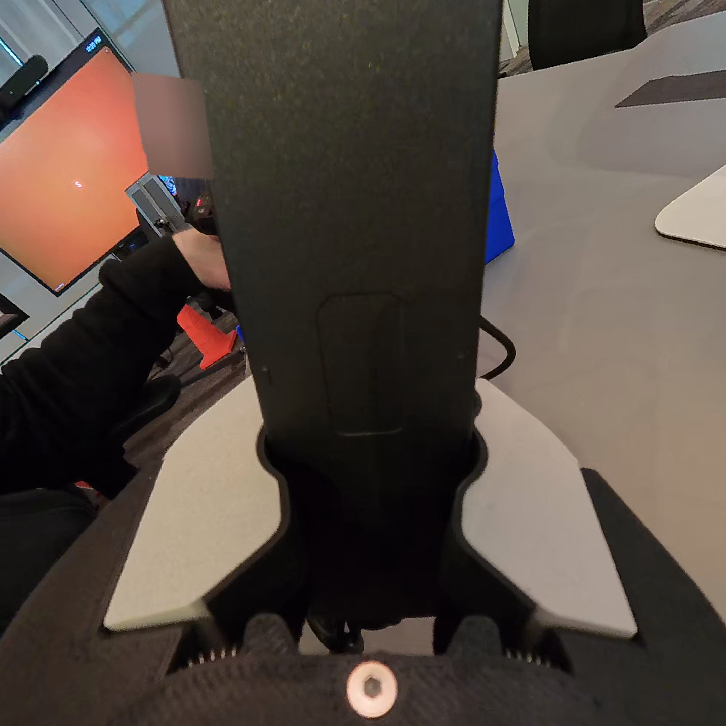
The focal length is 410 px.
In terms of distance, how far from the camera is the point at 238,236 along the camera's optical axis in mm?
72

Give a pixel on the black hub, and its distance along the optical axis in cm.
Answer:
[337, 144], 6.6 cm

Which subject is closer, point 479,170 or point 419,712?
point 419,712

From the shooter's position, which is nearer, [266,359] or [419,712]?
[419,712]

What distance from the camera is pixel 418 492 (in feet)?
0.302

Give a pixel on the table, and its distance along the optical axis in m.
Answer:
(674, 397), 0.214 m

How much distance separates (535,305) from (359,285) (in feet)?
0.983

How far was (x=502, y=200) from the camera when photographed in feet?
1.296

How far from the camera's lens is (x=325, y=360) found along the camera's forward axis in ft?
0.263

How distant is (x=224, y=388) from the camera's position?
2.631 metres

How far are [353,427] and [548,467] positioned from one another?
4.4 centimetres

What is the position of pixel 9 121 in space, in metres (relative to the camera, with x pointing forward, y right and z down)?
(3.055, -2.411, -1.615)

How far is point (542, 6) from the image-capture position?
1.229 metres

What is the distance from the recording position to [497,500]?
0.077m

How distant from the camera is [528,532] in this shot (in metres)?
0.071

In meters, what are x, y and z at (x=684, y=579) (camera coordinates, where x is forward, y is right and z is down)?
(0.062, 0.053, 0.036)

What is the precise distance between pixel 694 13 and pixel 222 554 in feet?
12.180
